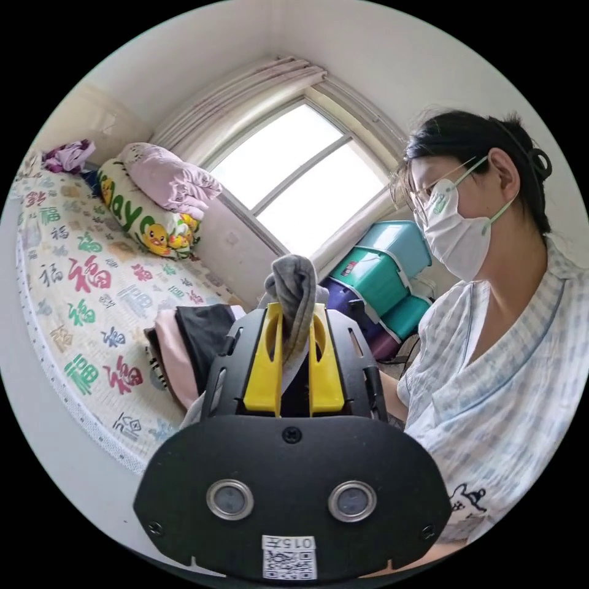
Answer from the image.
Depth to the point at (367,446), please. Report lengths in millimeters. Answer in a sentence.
The point at (367,446) lies at roughly 41 millimeters from the camera.
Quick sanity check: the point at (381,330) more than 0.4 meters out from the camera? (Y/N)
Y
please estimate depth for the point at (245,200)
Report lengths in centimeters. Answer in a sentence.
The point at (245,200) appears at a camera distance of 151.6 centimeters.
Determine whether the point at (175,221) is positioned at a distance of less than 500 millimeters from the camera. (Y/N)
N
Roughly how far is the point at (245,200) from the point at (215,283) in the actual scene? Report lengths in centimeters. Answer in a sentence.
The direct distance between the point at (245,200) and the point at (215,283) works out to 89.1 centimeters.
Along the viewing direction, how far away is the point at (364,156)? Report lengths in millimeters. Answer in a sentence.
In camera coordinates, the point at (364,156) has a depth of 1486 millimeters.
